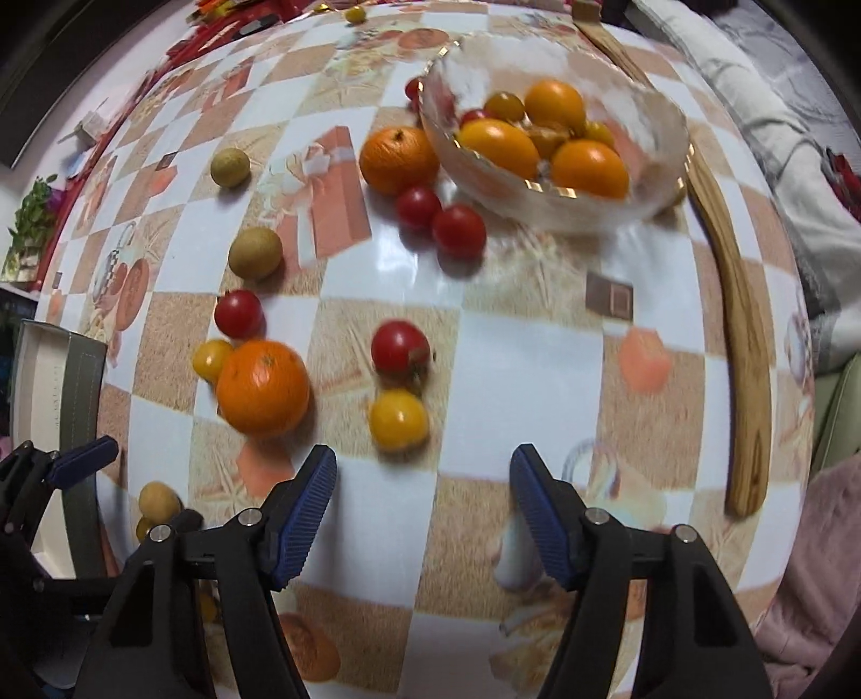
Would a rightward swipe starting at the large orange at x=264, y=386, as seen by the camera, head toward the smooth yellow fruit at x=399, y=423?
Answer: Yes
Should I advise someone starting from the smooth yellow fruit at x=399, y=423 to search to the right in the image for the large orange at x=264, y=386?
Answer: No
